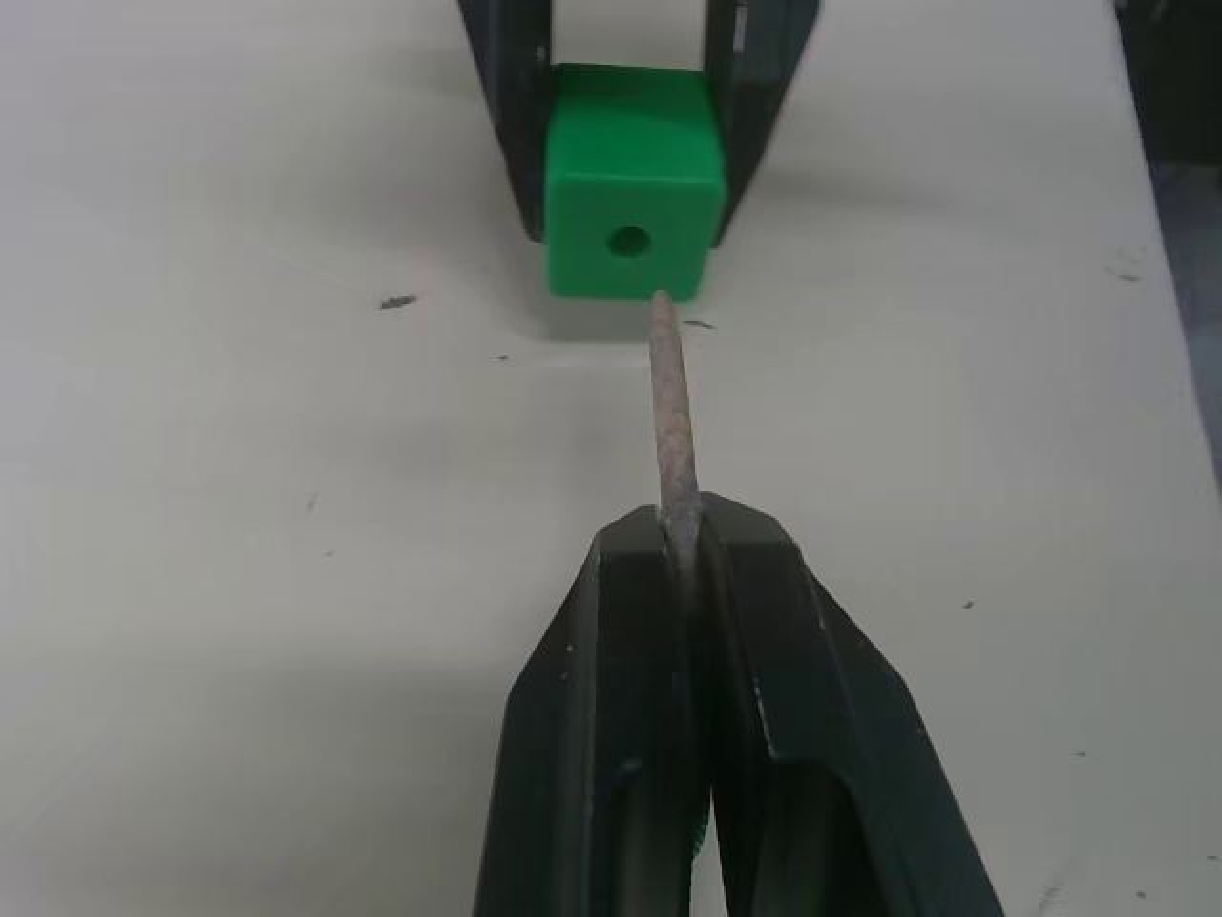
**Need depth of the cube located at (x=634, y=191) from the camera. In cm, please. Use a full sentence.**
Looking through the camera, the cube located at (x=634, y=191) is about 11.8 cm away.

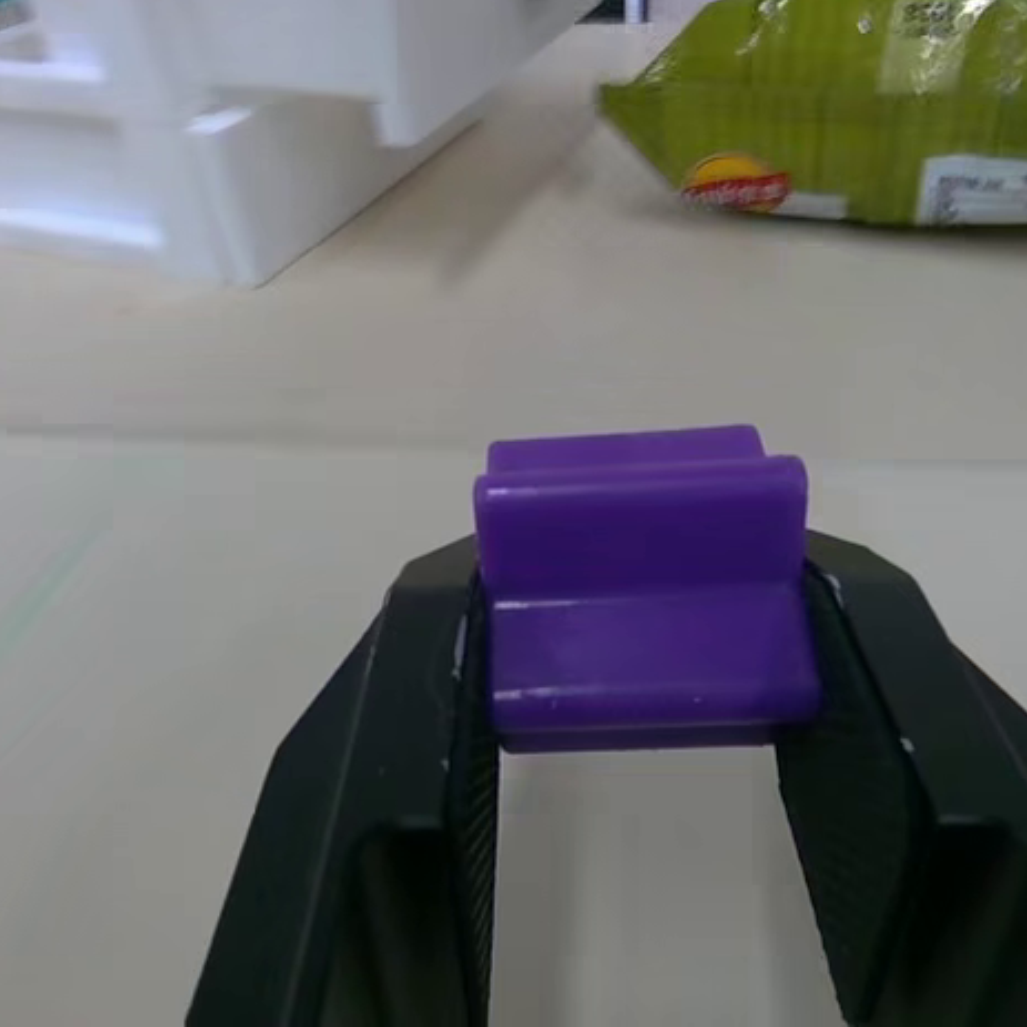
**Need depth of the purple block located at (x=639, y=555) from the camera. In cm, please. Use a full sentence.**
Looking through the camera, the purple block located at (x=639, y=555) is about 7.8 cm away.

